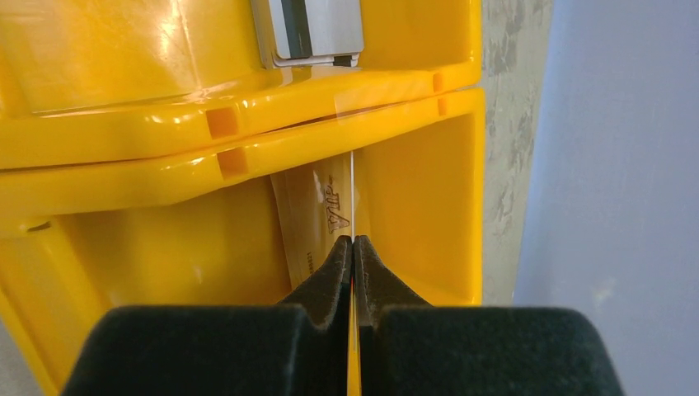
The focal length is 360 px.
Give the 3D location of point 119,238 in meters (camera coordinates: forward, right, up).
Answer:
(0.137, -0.092, -0.013)

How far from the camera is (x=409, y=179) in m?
0.189

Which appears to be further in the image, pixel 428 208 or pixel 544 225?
pixel 544 225

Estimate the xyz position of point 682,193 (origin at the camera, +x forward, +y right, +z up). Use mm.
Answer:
(349, 321, 11)

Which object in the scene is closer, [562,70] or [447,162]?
[447,162]

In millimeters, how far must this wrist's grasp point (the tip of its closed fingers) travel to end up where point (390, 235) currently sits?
68

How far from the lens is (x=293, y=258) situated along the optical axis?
18.9 centimetres

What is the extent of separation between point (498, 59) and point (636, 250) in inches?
10.07

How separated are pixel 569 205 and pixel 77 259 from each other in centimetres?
46.4

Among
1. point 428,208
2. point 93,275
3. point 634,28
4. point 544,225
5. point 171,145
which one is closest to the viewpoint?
point 171,145

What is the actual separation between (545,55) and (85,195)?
441 mm

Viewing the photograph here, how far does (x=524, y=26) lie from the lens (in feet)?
1.131

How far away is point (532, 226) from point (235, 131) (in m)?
0.439

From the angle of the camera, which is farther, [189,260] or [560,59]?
[560,59]

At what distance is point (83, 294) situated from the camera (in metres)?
0.098

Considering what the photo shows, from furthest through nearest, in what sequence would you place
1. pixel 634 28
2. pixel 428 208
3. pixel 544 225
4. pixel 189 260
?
pixel 544 225, pixel 634 28, pixel 428 208, pixel 189 260

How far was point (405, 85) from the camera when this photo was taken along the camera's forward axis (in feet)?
0.406

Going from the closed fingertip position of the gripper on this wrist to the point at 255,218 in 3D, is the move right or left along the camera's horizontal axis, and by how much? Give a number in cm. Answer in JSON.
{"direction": "left", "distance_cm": 4.8}

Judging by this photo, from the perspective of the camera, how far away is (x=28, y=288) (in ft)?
0.307

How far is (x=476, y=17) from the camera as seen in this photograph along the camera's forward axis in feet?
0.485

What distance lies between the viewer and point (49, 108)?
11.8 cm

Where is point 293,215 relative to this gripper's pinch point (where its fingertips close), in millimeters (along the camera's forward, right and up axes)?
(30, -30, 9)

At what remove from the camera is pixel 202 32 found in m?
0.146

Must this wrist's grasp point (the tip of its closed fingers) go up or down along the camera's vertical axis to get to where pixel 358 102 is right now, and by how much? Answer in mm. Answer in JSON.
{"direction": "up", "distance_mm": 47}

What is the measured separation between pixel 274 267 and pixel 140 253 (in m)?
0.065

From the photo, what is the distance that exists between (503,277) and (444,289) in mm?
252

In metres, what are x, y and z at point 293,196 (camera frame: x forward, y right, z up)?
(0.176, -0.031, 0.004)
